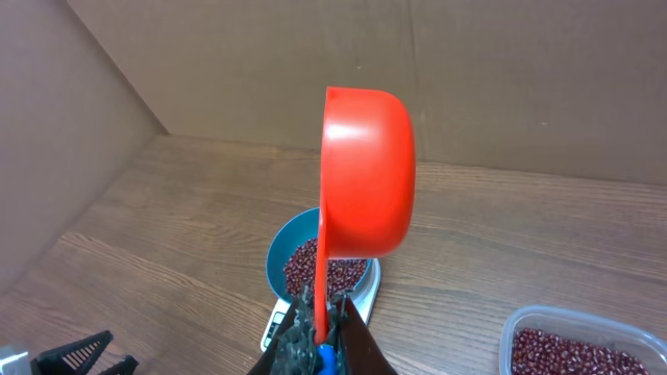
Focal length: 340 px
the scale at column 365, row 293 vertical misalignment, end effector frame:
29.5 cm down.
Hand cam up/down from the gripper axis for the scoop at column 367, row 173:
Up.
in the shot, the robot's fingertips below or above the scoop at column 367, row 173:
Below.
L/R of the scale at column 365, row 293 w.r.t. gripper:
Right.
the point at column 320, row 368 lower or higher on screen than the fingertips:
Lower.
